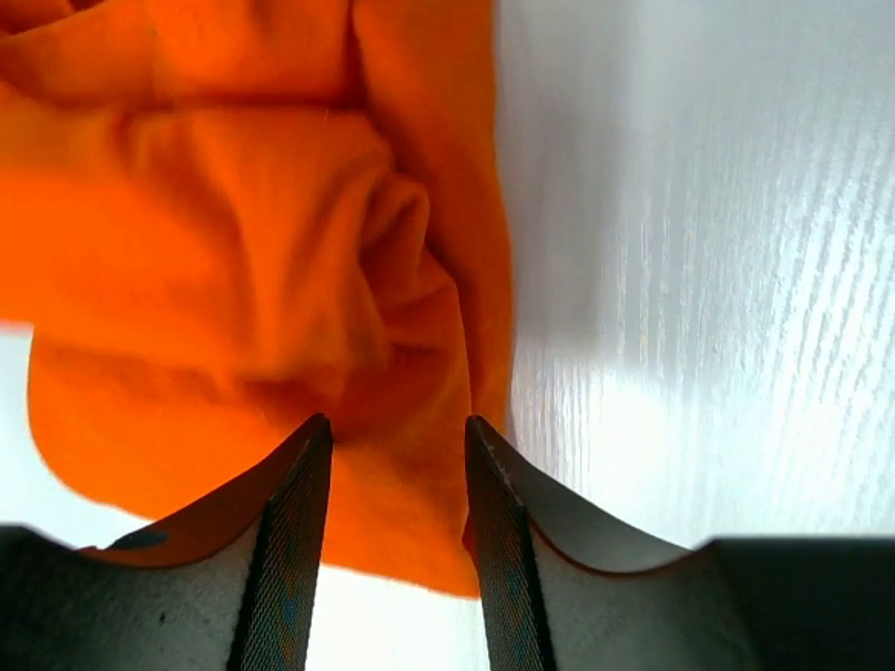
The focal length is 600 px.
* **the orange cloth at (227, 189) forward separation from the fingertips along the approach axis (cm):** 3.0
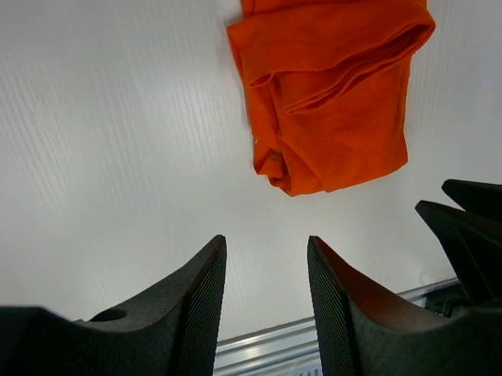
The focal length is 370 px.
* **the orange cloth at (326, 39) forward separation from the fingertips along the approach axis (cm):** 16.3
